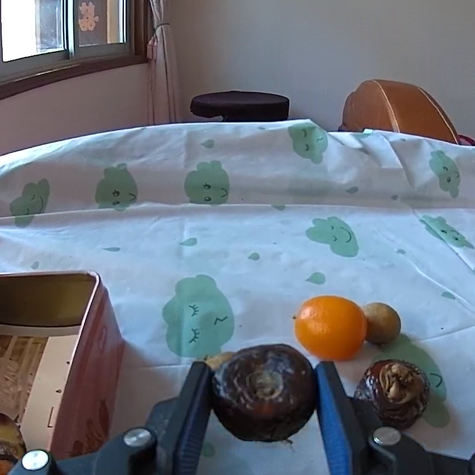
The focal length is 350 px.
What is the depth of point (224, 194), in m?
0.330
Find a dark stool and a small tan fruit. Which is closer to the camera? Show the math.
Dark stool: at (242, 105), depth ≈ 175.8 cm
Small tan fruit: at (382, 322), depth ≈ 19.0 cm
Compare the depths: 19.0 < 175.8
Closer to the camera: small tan fruit
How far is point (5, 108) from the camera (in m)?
0.911
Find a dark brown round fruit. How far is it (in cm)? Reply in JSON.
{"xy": [263, 392], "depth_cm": 10.6}
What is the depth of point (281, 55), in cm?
199.0
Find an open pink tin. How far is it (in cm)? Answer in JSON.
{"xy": [103, 327], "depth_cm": 15.6}
